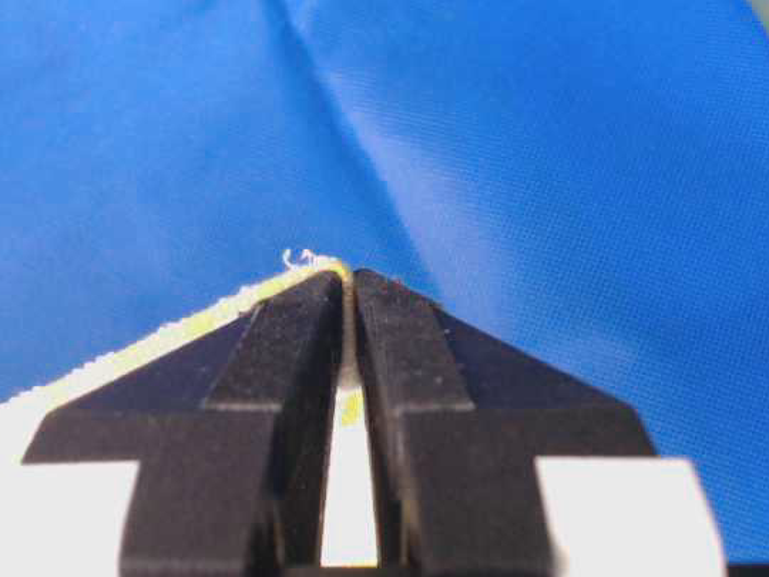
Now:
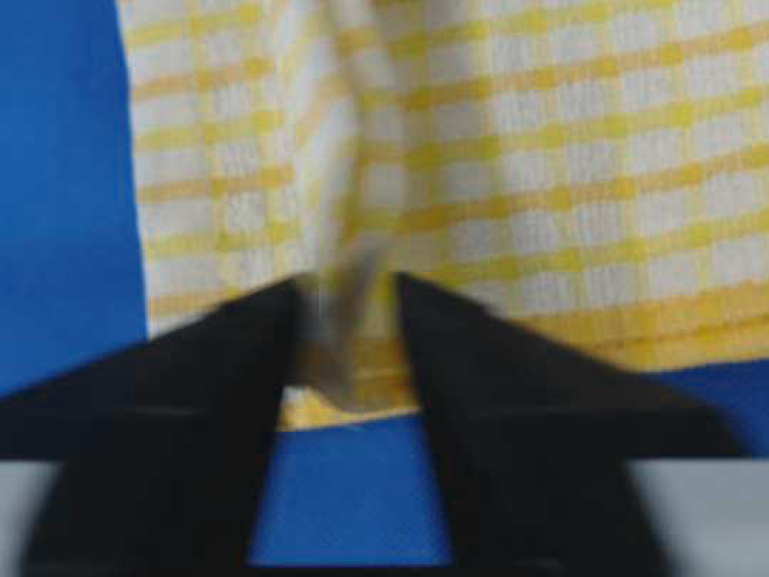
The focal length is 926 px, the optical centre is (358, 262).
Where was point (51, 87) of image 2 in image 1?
out of view
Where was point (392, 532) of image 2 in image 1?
out of view
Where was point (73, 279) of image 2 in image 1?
out of view
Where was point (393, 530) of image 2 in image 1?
out of view
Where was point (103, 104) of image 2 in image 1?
out of view
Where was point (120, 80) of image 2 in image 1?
out of view
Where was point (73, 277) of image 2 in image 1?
out of view
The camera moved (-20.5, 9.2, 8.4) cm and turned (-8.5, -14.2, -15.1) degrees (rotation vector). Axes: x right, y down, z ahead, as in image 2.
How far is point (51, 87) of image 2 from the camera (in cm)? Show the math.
Match in image 1: out of view, so can't triangulate
Depth by eye ≈ 23.8 cm
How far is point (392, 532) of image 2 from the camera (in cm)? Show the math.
Match in image 1: out of view, so can't triangulate
Depth by eye ≈ 20.1 cm
